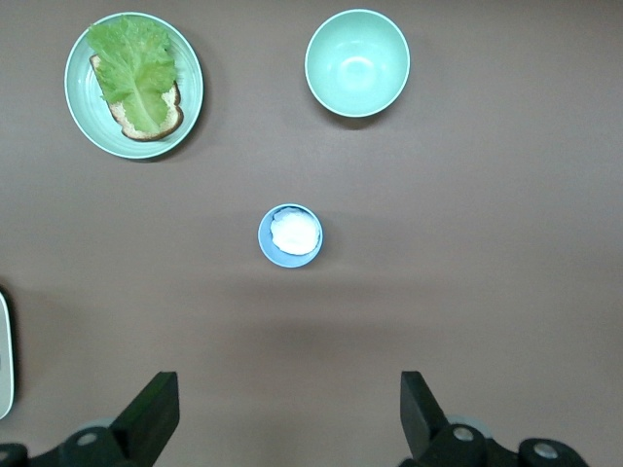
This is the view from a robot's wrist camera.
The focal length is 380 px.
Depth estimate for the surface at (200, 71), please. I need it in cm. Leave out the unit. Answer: 52.3
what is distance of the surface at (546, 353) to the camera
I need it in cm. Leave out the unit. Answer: 56.7
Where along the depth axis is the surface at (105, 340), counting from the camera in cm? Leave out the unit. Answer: 59.9
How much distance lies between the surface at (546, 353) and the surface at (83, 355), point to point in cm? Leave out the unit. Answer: 72.7
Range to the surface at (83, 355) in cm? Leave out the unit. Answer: 60.4
